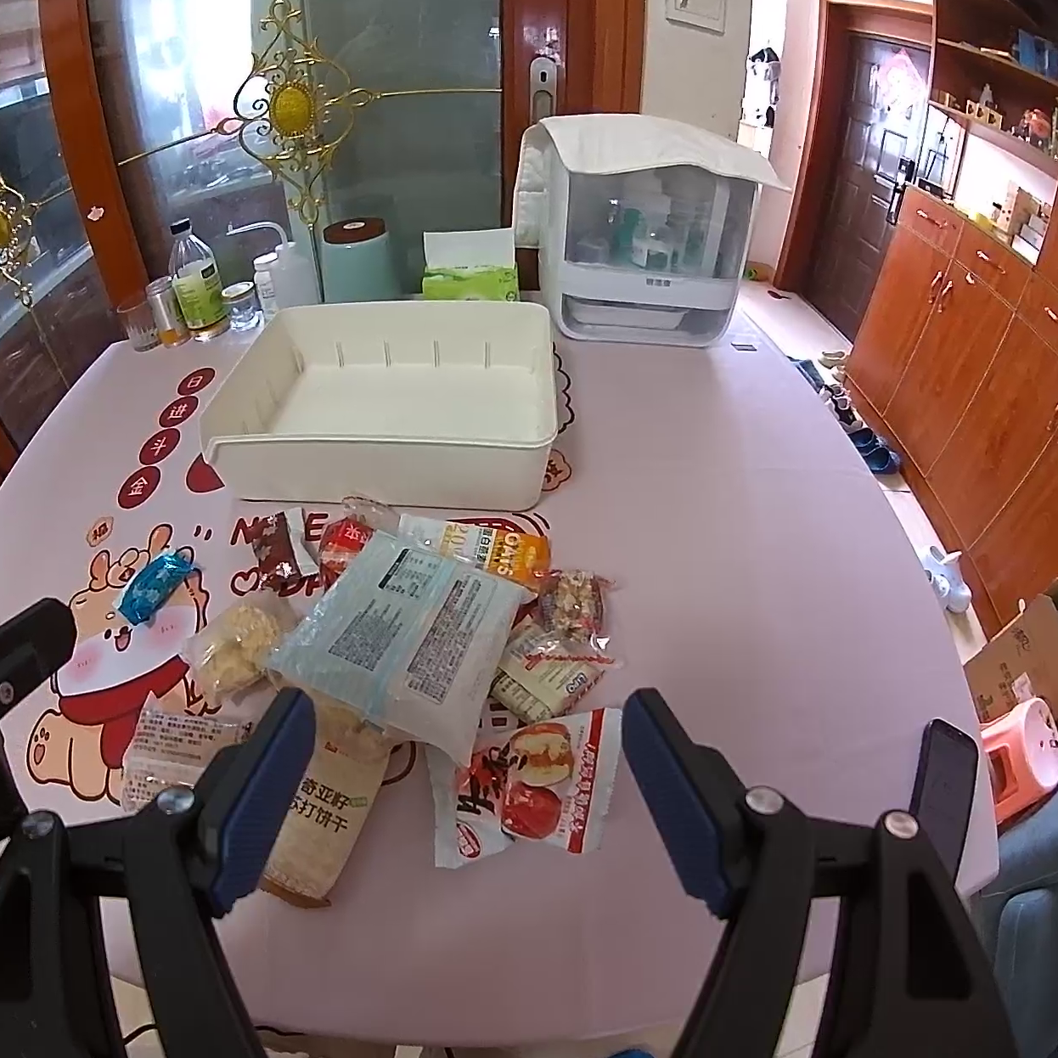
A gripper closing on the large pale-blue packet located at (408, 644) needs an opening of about twelve centimetres.
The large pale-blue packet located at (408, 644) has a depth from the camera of thirty-one centimetres.
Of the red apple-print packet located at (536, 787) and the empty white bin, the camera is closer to the red apple-print packet.
